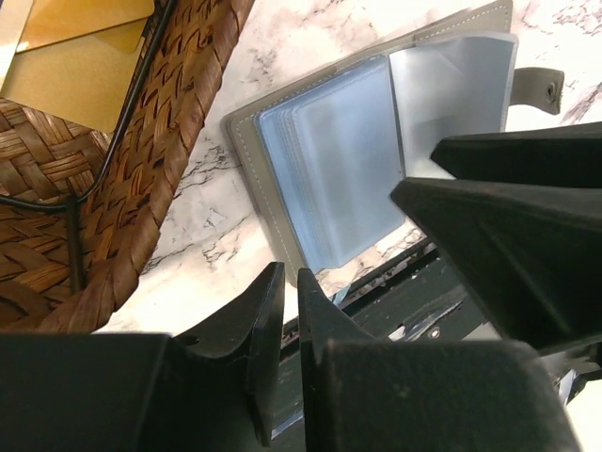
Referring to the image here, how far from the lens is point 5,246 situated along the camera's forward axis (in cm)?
9.5

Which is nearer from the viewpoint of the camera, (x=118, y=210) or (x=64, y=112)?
(x=118, y=210)

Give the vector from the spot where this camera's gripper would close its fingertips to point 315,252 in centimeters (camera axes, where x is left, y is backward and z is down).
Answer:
(-1.3, -5.0, -0.7)

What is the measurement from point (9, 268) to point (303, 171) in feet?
0.377

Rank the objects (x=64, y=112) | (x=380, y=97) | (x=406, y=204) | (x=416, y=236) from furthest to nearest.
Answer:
1. (x=416, y=236)
2. (x=380, y=97)
3. (x=406, y=204)
4. (x=64, y=112)

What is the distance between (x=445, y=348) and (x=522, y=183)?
153 millimetres

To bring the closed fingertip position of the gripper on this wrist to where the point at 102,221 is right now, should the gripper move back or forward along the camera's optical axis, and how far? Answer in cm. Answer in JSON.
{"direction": "back", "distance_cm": 4.7}

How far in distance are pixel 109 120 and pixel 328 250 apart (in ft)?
0.389

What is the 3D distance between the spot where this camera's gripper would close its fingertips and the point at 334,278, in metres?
0.087

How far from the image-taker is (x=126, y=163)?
0.337ft

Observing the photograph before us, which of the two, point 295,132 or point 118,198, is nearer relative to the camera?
point 118,198

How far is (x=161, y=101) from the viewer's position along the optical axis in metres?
0.095

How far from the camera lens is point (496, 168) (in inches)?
6.35

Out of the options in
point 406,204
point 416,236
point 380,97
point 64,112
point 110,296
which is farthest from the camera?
point 416,236

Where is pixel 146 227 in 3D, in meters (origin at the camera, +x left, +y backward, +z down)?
(0.032, -0.074, -0.001)

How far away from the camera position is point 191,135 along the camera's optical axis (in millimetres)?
71

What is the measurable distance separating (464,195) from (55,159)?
14.4cm

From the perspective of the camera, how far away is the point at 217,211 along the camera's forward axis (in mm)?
171

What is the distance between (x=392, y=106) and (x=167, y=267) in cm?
13.2

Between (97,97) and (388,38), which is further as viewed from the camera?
(388,38)

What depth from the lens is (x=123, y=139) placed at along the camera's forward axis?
0.374 feet

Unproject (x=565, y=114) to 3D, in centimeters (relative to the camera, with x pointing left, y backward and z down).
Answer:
(-21.1, -29.3, -9.3)

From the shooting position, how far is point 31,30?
106 mm

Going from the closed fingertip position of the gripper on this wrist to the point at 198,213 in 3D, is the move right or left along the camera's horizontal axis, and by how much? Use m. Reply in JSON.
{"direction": "left", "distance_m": 0.041}

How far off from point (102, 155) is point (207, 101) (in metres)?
0.083

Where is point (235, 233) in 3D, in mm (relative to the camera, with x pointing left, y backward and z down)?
(33, -181, 1)

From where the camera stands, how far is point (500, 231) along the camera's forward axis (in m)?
0.128
